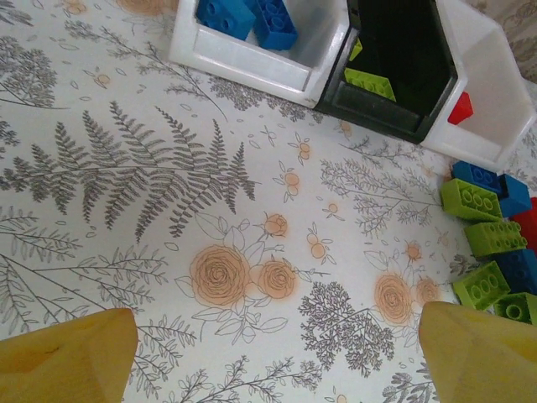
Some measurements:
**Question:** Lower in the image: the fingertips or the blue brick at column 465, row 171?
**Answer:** the fingertips

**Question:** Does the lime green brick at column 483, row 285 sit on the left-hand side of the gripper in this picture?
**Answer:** no

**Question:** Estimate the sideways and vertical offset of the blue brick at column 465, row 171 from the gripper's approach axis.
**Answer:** right 20.8 cm / down 5.3 cm

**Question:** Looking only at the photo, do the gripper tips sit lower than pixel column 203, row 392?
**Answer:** no

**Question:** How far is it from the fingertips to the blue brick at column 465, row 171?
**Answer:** roughly 34.0 cm

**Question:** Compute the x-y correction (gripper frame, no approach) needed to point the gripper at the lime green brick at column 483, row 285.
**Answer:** right 19.8 cm / down 13.3 cm

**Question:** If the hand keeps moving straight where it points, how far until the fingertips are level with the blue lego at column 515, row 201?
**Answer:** roughly 24.7 cm

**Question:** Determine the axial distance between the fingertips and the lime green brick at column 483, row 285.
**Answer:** roughly 17.2 cm

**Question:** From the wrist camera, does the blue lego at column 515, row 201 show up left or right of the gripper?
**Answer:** right

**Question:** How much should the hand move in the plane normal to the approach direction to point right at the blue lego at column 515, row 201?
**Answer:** right 26.2 cm / down 8.1 cm

